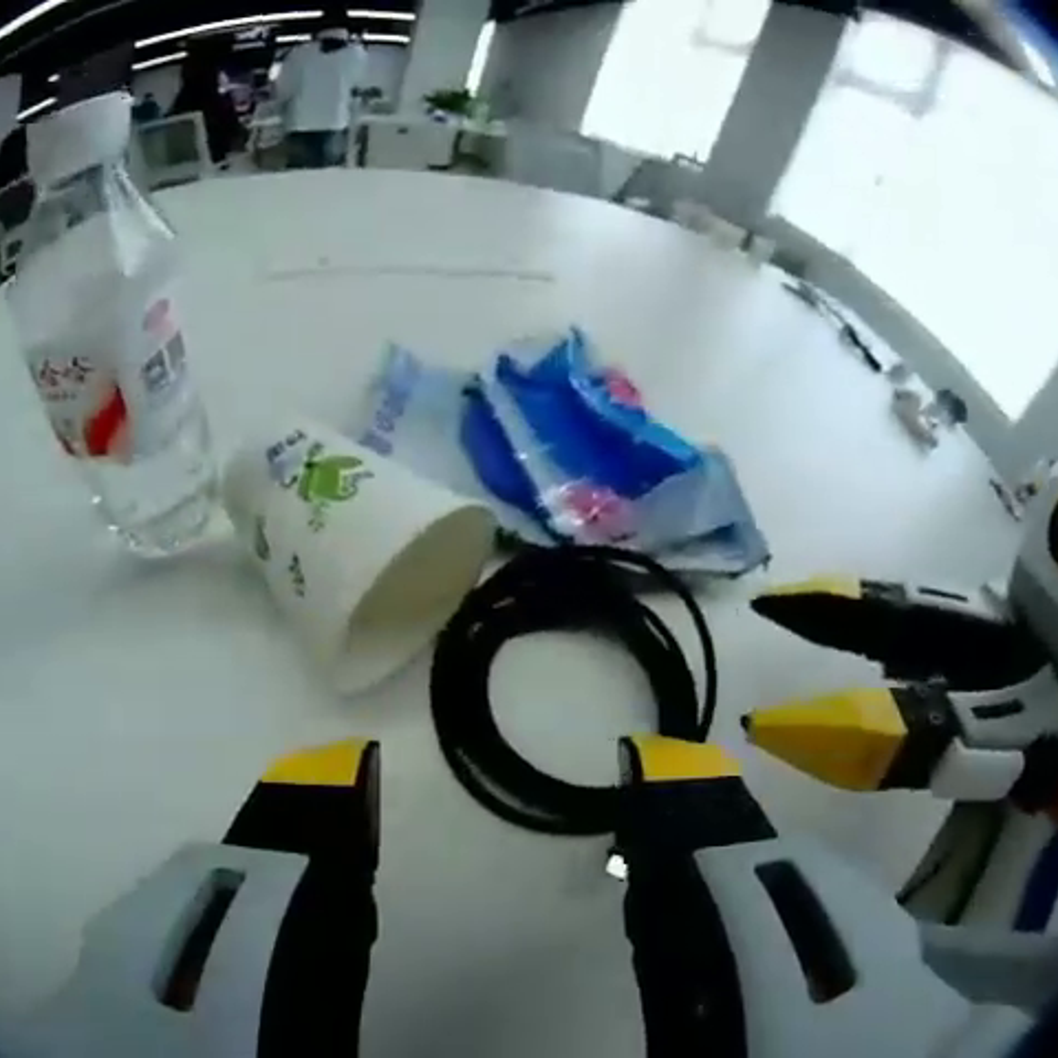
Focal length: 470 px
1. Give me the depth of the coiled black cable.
19 cm.
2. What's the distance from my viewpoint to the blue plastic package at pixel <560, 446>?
22 cm.
